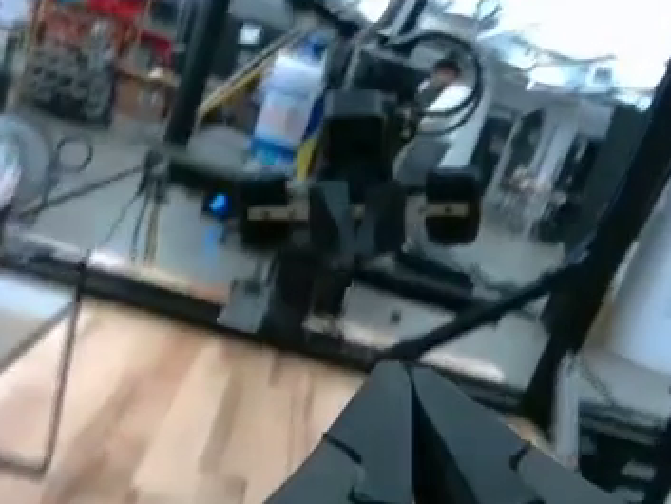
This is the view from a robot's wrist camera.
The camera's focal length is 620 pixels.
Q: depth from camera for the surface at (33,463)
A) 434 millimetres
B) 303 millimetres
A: A
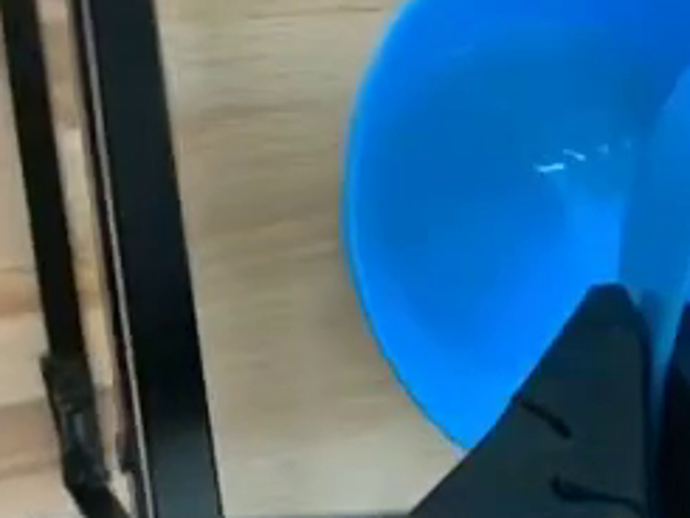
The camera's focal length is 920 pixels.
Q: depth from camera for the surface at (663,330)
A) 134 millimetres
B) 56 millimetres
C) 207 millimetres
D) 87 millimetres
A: D
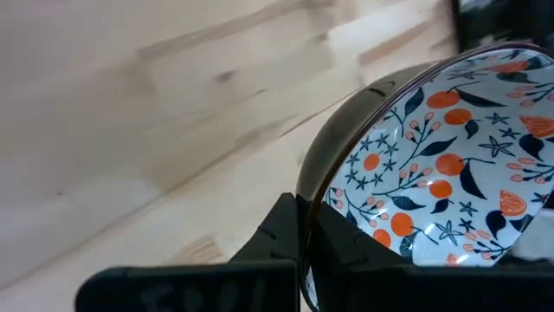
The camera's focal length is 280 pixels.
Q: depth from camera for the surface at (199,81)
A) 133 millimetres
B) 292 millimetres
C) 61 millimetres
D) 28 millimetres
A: B
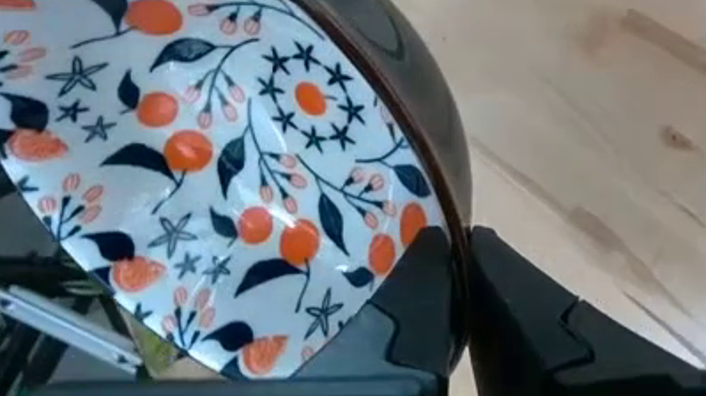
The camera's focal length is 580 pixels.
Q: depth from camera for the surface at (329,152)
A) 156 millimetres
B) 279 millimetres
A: A
